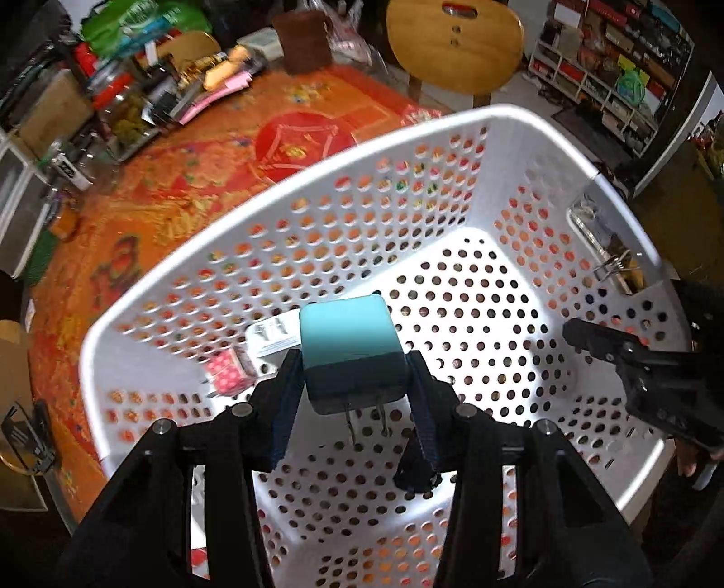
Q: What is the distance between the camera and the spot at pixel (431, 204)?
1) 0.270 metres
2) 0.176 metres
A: 2
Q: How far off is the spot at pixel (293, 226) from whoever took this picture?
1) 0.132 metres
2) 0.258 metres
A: 1
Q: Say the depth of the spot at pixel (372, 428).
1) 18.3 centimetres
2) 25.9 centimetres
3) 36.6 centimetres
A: 1
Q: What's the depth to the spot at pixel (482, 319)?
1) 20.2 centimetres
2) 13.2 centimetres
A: 1
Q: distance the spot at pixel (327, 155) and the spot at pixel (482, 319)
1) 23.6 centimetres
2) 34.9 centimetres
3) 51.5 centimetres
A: 1
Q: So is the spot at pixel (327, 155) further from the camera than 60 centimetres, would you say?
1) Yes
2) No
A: 2
